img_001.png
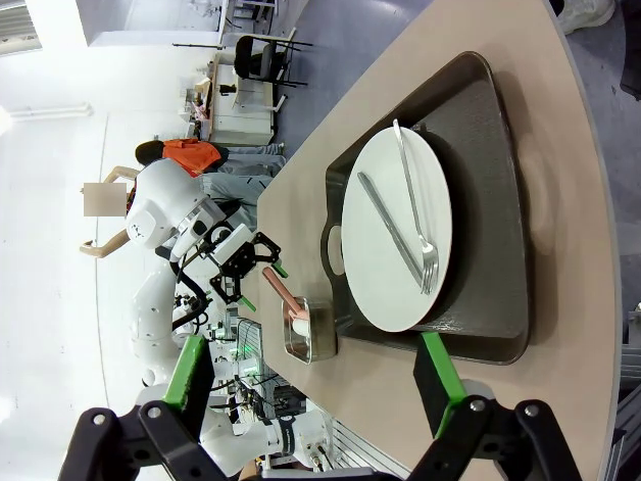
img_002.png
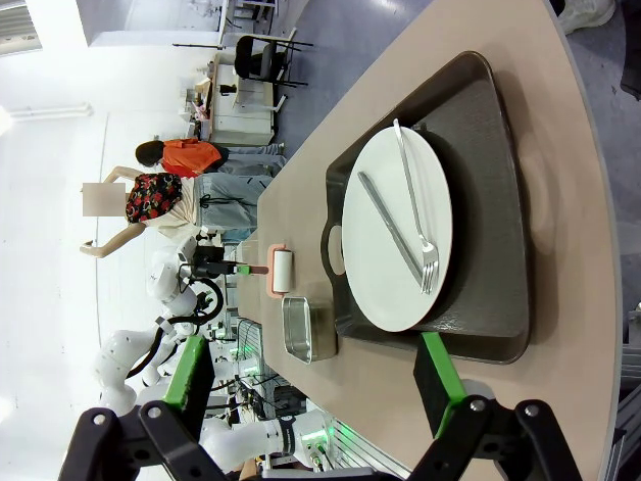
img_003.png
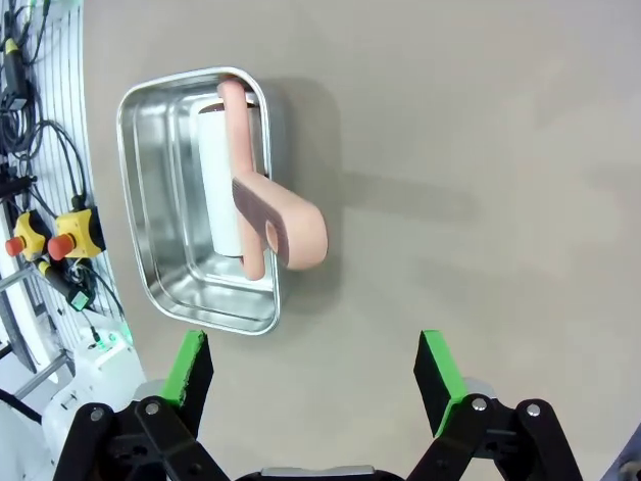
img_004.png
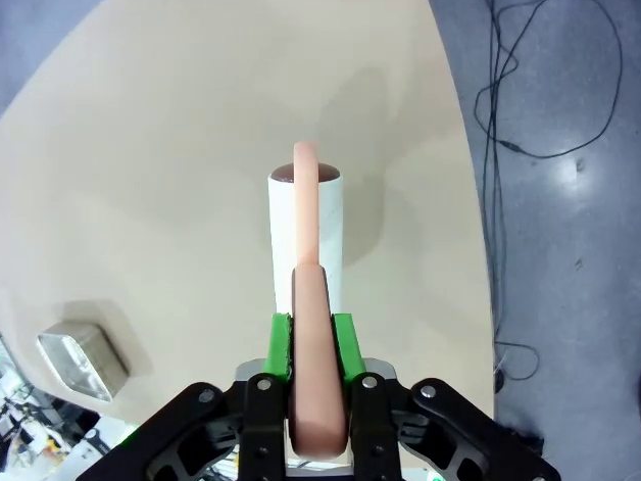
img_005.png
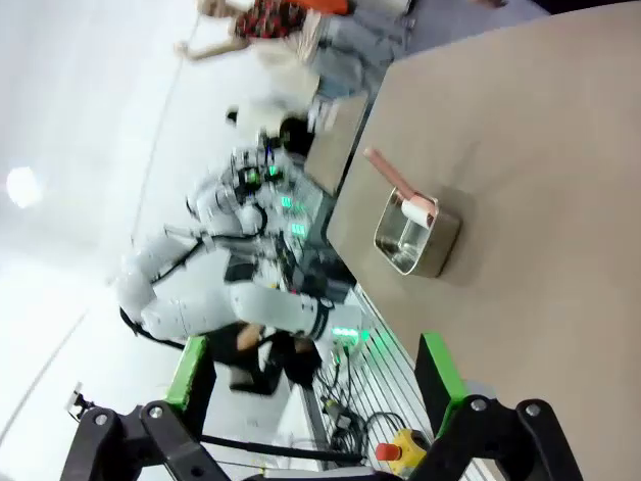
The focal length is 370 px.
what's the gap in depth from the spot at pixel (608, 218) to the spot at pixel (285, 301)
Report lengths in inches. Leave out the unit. 28.5
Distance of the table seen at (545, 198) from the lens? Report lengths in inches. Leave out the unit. 15.4
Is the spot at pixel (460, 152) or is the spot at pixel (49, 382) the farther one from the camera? spot at pixel (49, 382)
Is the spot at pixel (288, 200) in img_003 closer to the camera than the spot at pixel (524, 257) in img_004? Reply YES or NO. YES
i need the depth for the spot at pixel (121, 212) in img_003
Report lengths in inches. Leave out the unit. 13.6
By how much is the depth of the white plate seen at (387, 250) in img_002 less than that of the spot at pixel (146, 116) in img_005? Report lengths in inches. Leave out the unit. 131.9
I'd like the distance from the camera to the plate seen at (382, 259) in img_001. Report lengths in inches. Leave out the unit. 19.4
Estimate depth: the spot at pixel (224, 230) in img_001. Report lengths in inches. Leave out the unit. 25.2
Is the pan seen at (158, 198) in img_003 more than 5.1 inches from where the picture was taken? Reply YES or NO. YES
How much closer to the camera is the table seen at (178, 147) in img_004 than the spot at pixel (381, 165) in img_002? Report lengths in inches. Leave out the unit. 6.9
